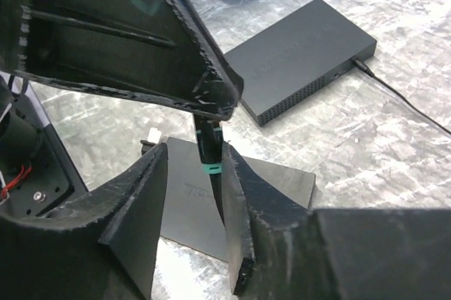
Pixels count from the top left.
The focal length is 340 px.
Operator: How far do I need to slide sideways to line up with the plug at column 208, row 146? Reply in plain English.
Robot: Roughly 7 millimetres to the right.
